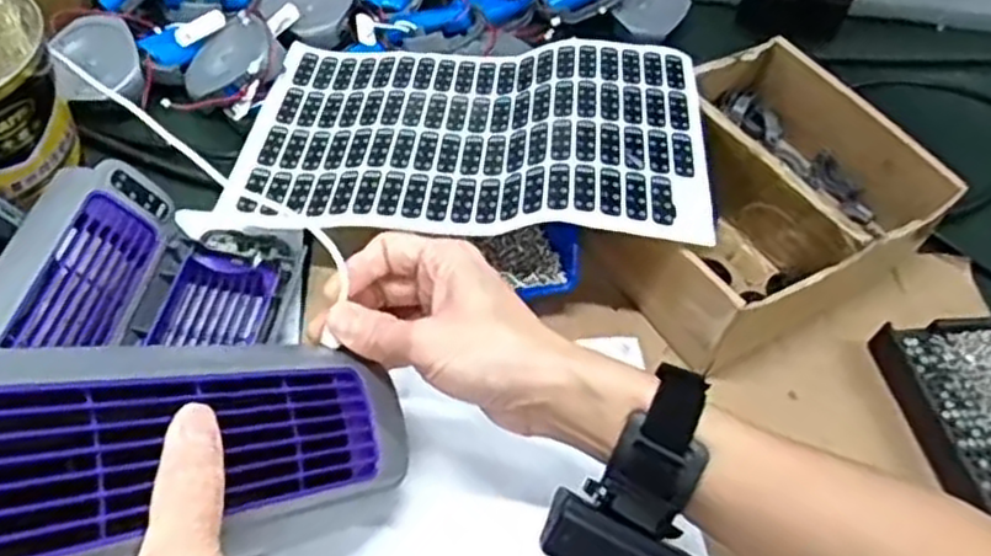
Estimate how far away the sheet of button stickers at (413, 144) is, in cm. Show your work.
Edges: (179, 217), (714, 227)
True span ~ 35.4 cm
Apparent span = sqrt((714 - 179)**2 + (227 - 217)**2) = 535 px
Focal length ~ 860 px
Distance from the camera = focal length * true span / apparent span = 860 * 35.4 / 535 = 56.9 cm
